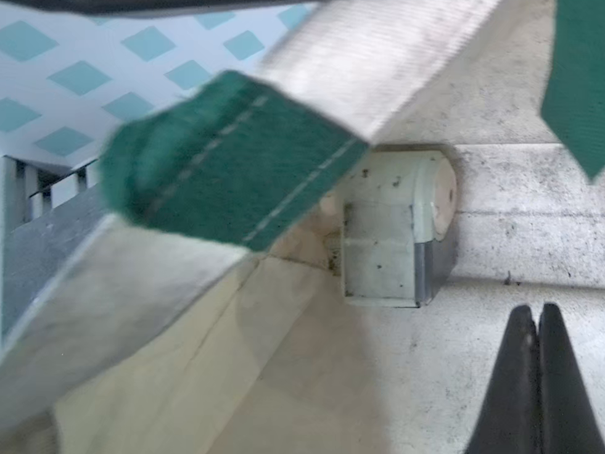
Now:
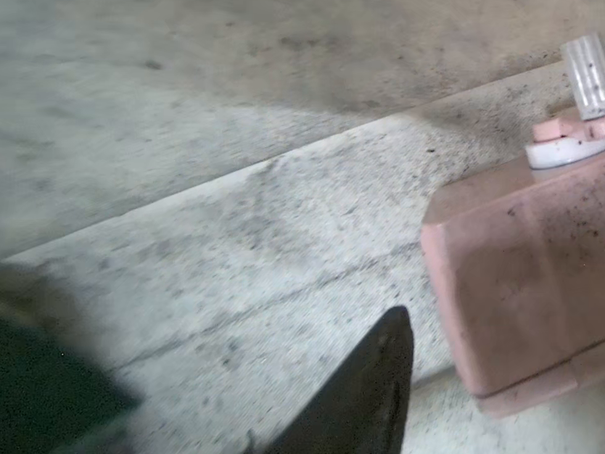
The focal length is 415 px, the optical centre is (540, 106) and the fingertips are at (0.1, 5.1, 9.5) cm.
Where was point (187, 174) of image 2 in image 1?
[541, 137]
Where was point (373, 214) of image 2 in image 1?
[599, 191]
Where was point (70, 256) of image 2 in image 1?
[474, 153]
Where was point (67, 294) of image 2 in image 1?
[463, 169]
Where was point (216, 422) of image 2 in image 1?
[495, 259]
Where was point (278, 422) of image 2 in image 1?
[522, 274]
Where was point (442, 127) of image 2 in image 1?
out of view
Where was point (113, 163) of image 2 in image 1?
[524, 122]
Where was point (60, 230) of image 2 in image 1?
[484, 141]
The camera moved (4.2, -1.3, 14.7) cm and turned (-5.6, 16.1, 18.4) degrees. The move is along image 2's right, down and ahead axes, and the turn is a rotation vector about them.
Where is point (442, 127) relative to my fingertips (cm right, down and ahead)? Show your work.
In image 1: out of view, so can't triangulate
Depth by eye ~ 14.5 cm
Right of the camera = (x - centre x) * depth / focal length = (442 - 540) * 14.5 / 415 = -3.4 cm
Down from the camera = (y - centre y) * depth / focal length = (127 - 106) * 14.5 / 415 = 0.7 cm
From the fingertips = (right, down, depth) - fingertips = (-3.4, 0.7, 14.5) - (0.1, 5.1, 9.5) = (-3.5, -4.4, 5.0) cm
Between the fingers? no
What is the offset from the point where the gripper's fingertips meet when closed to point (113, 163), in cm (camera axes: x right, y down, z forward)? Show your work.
In image 1: (524, 122)
Lens distortion: small
Corrected for the turn = (524, 122) rotated by (5.6, -16.1, -18.4) degrees = (404, 105)
Shift in x = 404 - 113 = 291 px
Pixels from centre = 404 - 540 = -136 px
Depth = (focal length * move right - pixels from centre * move ahead) / shift = (415 * 4.2 - (-136) * 14.7) / 291 = (1743 - (-1999.2)) / 291 = 3742.2 / 291 = 12.9 cm
Right of the camera = (x - centre x) * depth / focal length = (113 - 540) * 12.9 / 415 = -13.3 cm
Down from the camera = (y - centre y) * depth / focal length = (163 - 106) * 12.9 / 415 = 1.8 cm
From the fingertips = (right, down, depth) - fingertips = (-13.3, 1.8, 12.9) - (0.1, 5.1, 9.5) = (-13.4, -3.3, 3.4) cm
Between the fingers? no
